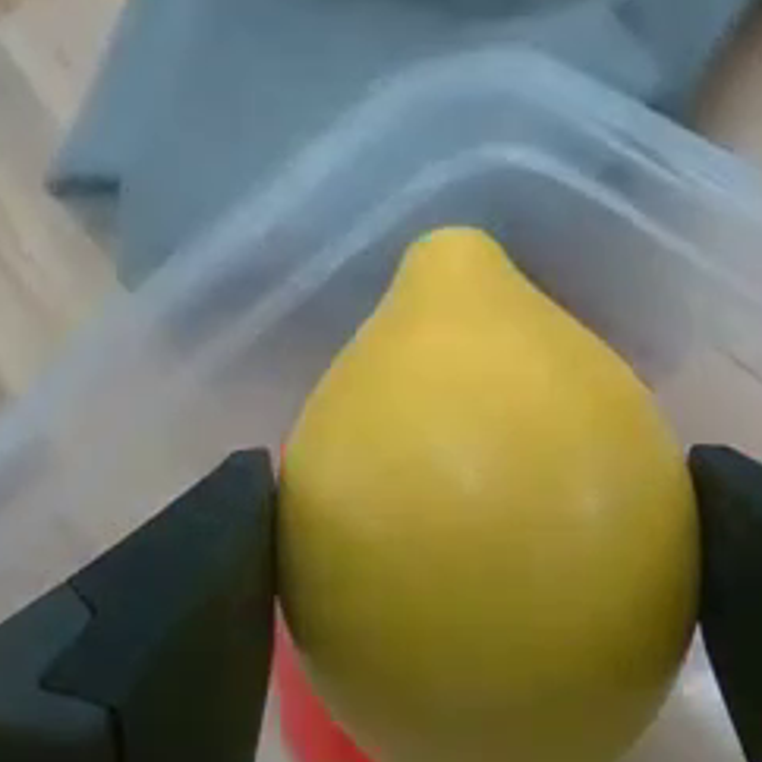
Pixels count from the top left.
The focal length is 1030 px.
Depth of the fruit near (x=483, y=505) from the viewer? About 8.9 cm from the camera.
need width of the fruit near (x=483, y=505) I'd say 4.4 cm.
